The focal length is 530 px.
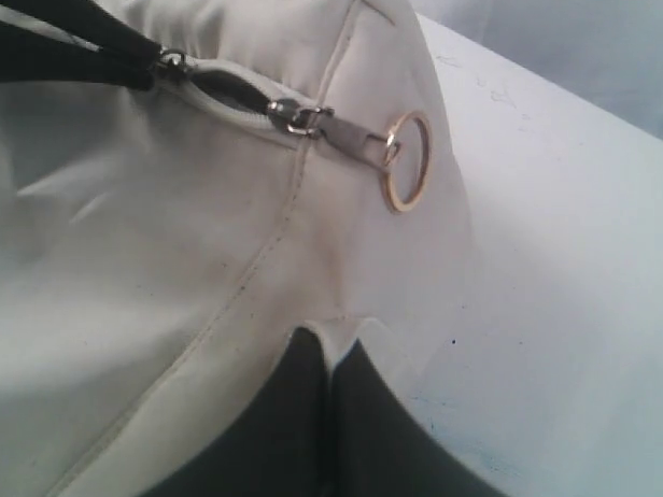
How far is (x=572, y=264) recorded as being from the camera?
1.106 feet

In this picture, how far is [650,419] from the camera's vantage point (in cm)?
30.1

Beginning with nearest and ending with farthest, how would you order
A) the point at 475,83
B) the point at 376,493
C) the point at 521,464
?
the point at 376,493 < the point at 521,464 < the point at 475,83

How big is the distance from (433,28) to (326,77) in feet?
1.021

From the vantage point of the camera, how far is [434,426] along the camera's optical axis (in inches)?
11.91

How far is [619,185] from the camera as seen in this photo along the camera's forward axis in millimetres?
357

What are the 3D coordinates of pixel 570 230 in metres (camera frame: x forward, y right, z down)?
(0.346, 0.154, -0.012)

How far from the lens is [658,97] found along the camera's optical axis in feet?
1.350

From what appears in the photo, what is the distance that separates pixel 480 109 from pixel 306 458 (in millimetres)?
357

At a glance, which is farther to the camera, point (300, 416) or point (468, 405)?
point (468, 405)

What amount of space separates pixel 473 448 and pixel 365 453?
0.822 ft

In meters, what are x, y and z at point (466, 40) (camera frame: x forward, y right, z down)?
(0.414, 0.106, -0.163)

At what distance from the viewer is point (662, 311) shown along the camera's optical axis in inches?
12.75

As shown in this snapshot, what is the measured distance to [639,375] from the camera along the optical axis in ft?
1.018

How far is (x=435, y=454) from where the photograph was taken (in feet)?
0.242

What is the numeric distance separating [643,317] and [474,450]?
0.130 metres

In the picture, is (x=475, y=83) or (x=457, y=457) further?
(x=475, y=83)

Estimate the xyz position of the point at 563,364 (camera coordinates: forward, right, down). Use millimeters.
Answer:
(314, 134, 67)

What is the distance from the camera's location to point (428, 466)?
70 millimetres

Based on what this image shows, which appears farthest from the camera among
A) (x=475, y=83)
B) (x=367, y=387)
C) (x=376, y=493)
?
(x=475, y=83)

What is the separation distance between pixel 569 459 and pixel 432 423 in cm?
7.5

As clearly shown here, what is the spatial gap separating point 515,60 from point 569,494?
1.161 feet
